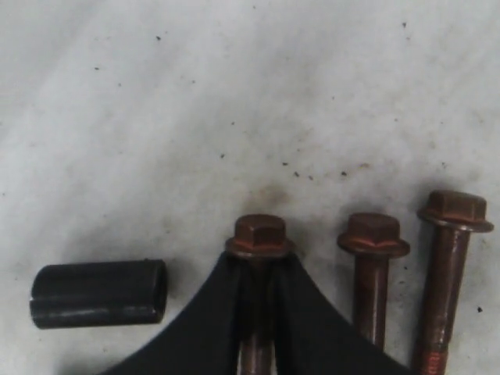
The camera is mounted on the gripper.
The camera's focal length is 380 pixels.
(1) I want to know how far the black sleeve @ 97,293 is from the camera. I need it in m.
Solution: 0.11
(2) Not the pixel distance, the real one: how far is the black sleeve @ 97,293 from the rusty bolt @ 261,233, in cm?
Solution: 5
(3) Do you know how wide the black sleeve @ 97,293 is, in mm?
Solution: 17
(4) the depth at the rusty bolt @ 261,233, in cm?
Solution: 10
